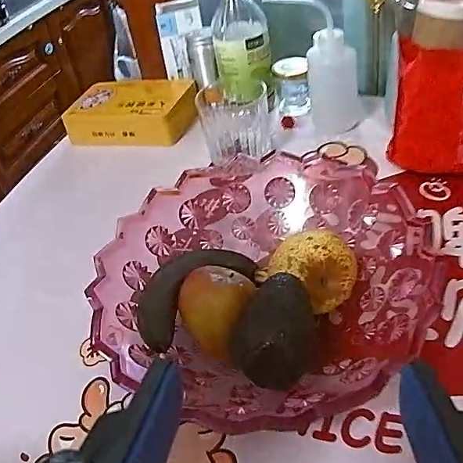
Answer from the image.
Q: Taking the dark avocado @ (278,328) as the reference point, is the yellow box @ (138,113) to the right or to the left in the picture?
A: left
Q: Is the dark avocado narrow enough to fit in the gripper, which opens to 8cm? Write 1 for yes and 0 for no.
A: 1
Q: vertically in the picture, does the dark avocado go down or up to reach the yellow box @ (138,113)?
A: up
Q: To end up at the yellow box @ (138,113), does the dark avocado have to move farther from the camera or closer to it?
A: farther
